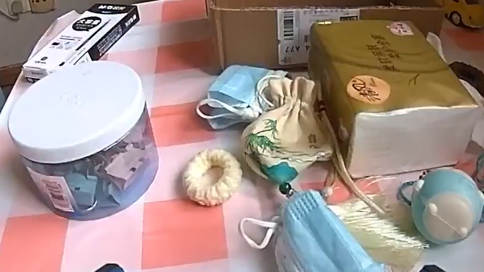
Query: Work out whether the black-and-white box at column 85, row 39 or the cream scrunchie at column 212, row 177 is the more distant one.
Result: the black-and-white box
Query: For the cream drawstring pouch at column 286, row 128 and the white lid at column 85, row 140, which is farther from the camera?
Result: the cream drawstring pouch
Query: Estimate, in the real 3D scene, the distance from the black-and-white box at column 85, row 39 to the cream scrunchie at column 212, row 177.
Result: about 24.9 cm
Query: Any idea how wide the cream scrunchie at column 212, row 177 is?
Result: about 4.4 cm
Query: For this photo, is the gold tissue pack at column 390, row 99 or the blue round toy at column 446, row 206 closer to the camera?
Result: the blue round toy
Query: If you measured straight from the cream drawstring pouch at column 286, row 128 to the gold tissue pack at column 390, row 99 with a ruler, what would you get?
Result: about 7.8 cm
